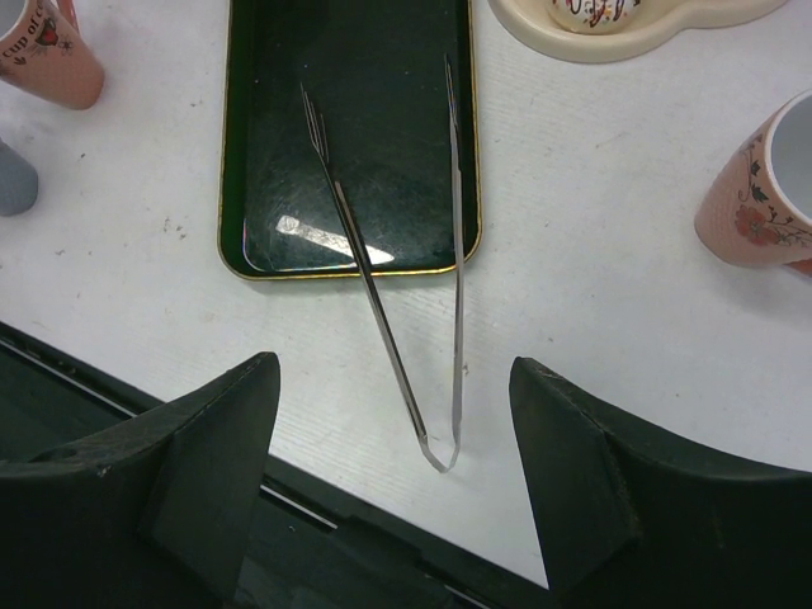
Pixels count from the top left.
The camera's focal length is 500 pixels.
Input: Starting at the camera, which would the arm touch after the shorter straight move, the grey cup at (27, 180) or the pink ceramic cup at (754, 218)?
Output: The pink ceramic cup.
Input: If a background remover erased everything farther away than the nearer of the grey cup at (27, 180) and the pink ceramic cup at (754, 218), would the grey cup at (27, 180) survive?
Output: No.
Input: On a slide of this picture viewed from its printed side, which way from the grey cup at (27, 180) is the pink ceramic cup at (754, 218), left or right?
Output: Right.
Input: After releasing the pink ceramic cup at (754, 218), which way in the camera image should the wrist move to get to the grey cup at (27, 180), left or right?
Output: Left.
